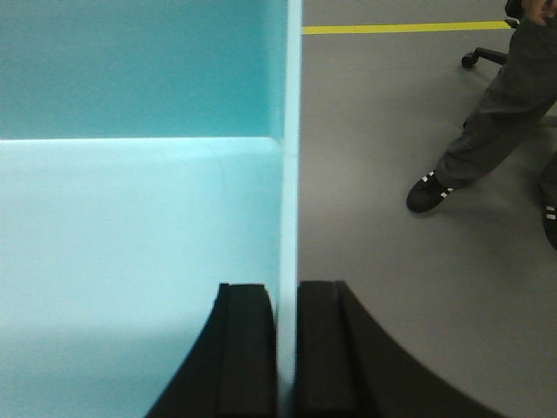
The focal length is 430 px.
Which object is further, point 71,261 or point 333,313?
point 71,261

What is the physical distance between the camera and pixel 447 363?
122.4 cm

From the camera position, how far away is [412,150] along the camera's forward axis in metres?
1.535

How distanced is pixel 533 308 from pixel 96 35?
1476 mm

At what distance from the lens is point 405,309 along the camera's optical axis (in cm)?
124.1

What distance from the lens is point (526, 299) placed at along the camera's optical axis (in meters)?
1.344

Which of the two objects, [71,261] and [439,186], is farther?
[439,186]

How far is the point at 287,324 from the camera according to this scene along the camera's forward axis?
0.329 feet

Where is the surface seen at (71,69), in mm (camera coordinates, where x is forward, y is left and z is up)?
(239, 114, 70)

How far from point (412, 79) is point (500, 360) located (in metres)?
1.074

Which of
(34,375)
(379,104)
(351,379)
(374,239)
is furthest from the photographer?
(379,104)

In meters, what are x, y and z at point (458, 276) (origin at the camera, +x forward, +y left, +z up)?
(1.272, -0.523, -0.238)

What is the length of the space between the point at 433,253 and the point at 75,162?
4.024ft

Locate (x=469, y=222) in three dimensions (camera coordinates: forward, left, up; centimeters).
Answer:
(136.5, -59.7, -8.5)

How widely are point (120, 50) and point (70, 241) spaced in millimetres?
110

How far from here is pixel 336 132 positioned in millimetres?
1606

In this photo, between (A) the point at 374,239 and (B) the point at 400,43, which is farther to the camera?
(B) the point at 400,43

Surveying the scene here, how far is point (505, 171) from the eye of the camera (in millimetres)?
1573

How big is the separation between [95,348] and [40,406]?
0.036m

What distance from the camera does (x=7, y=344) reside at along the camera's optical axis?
23.2 cm

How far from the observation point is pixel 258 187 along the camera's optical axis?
26.1 cm

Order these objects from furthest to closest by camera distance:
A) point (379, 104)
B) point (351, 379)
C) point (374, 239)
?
point (379, 104)
point (374, 239)
point (351, 379)

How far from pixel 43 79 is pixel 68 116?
0.082ft
